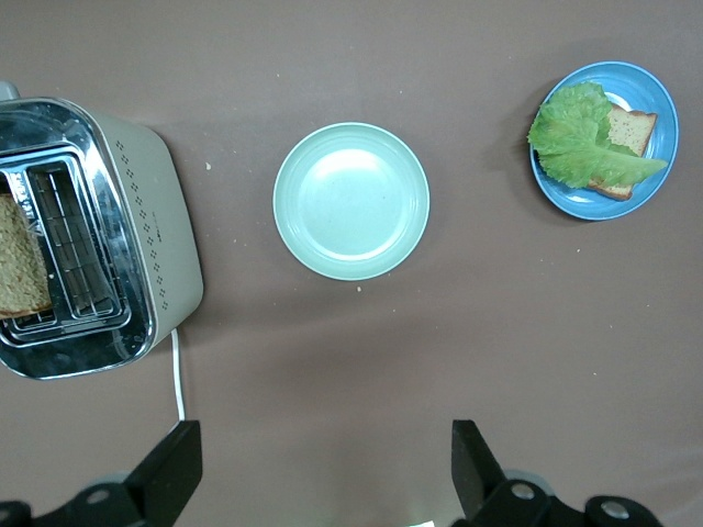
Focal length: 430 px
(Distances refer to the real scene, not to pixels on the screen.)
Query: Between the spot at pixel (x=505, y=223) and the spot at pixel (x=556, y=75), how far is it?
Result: About 20.2 cm
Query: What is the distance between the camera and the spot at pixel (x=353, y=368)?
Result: About 60.9 cm
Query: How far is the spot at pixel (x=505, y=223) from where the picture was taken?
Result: About 58.4 cm
